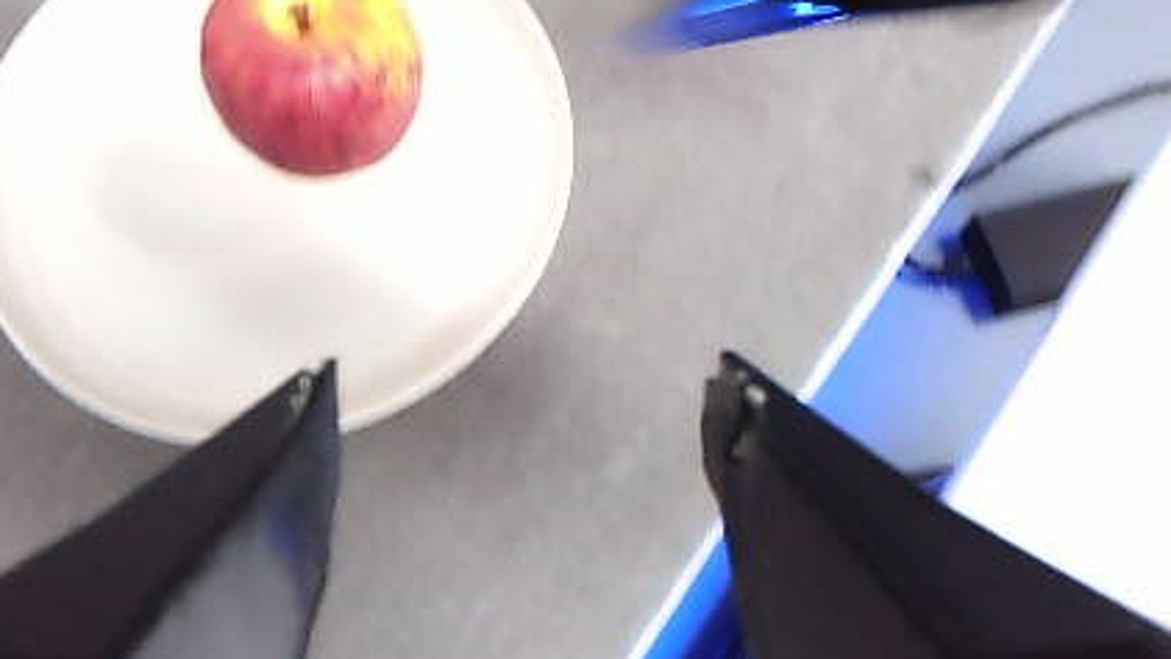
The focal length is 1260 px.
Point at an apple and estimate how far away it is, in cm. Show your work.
Location: (310, 37)
Edge pixels: (201, 65), (421, 65)
Size in pixels = 421 − 201 = 220 px
Physical size ≈ 6.6 cm
Depth = focal length × physical size ÷ size in pixels = 1260 × 6.6 ÷ 220 = 37.8 cm
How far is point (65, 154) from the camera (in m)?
0.436
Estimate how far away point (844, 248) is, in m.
0.431
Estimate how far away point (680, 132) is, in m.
0.451
